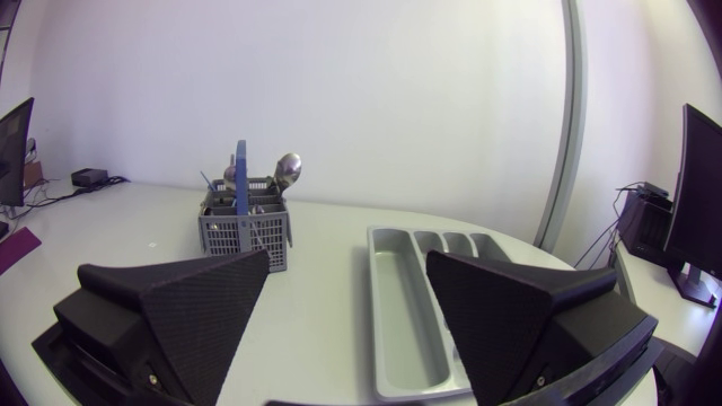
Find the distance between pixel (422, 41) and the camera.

Around 25.4 inches.

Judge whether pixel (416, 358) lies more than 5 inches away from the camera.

Yes

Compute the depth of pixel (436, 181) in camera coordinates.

30.4 inches, roughly.

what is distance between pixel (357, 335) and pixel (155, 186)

I'd say 36.6 inches.

